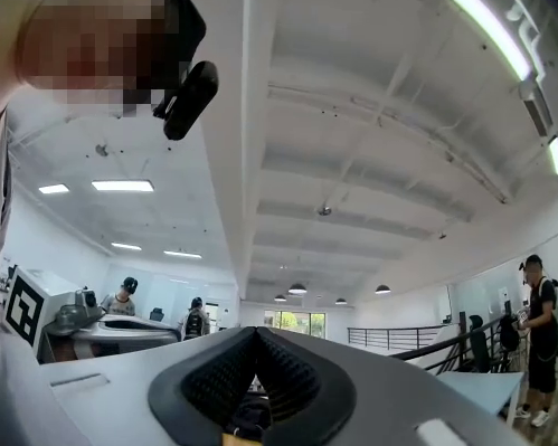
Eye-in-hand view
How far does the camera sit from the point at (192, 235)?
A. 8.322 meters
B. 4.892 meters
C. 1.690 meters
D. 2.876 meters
B

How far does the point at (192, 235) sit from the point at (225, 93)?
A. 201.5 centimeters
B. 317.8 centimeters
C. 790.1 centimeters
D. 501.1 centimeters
D

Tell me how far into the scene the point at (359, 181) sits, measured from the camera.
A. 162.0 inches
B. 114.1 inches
B

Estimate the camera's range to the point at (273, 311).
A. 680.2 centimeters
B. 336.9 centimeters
A

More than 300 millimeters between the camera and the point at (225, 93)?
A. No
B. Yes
B

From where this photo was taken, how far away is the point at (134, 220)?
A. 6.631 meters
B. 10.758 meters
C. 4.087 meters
C

